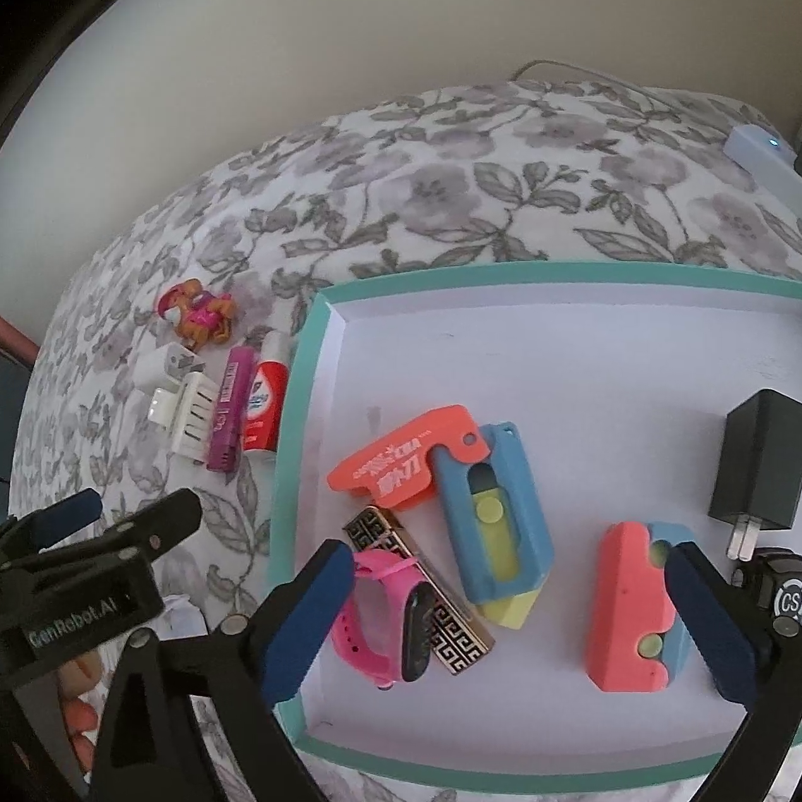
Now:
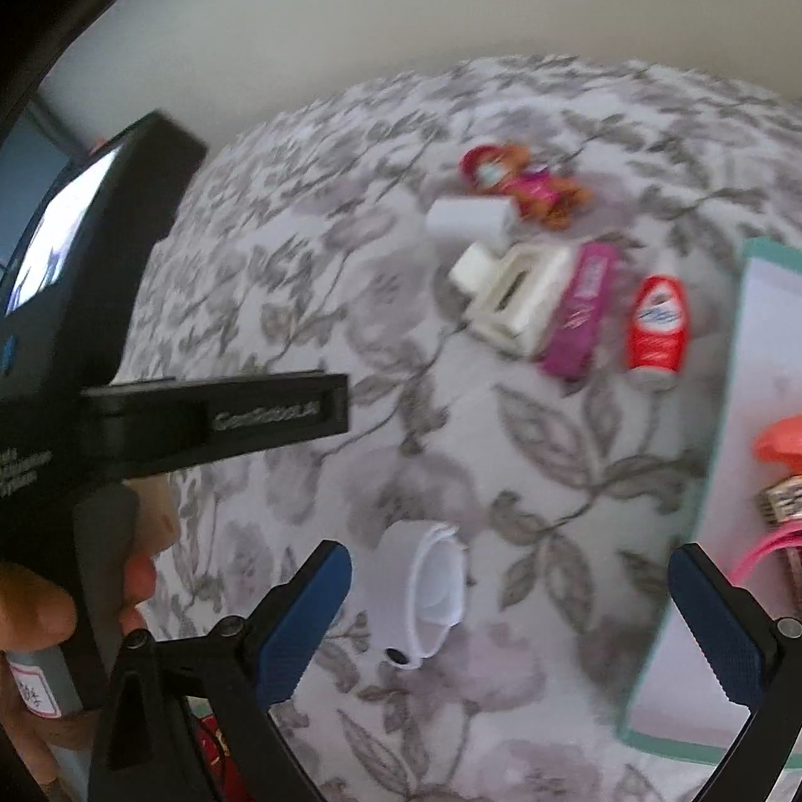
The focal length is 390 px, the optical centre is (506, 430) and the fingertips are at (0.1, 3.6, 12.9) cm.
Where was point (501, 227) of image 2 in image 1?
[167, 367]
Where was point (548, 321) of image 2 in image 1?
[209, 429]
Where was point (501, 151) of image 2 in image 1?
[179, 291]
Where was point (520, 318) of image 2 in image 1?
[175, 441]
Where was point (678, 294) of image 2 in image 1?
[267, 376]
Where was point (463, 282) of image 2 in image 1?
[156, 420]
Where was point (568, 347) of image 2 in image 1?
[218, 447]
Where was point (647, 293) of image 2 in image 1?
[252, 383]
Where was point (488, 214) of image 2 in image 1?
[158, 362]
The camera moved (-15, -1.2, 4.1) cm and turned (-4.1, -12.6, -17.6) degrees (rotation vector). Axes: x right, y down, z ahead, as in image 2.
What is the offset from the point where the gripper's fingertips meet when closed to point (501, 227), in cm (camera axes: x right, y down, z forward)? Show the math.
In image 1: (167, 367)
Lens distortion: too large to triangulate
Depth by eye ≈ 17.0 cm
Right of the camera ≈ -0.2 cm
Down from the camera ≈ -9.9 cm
From the fingertips = (right, down, depth) - fingertips = (-0.2, -9.9, 17.0) - (0.1, 3.6, 12.9) = (-0.3, -13.5, 4.1) cm
Would the fingertips close on that exact spot? no
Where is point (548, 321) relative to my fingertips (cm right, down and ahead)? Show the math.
In image 1: (209, 429)
Lens distortion: too large to triangulate
Depth by eye ≈ 18.3 cm
Right of the camera ≈ 2.0 cm
Down from the camera ≈ -5.3 cm
From the fingertips = (right, down, depth) - fingertips = (2.0, -5.3, 18.3) - (0.1, 3.6, 12.9) = (1.9, -8.9, 5.4) cm
Would the fingertips close on that exact spot? no
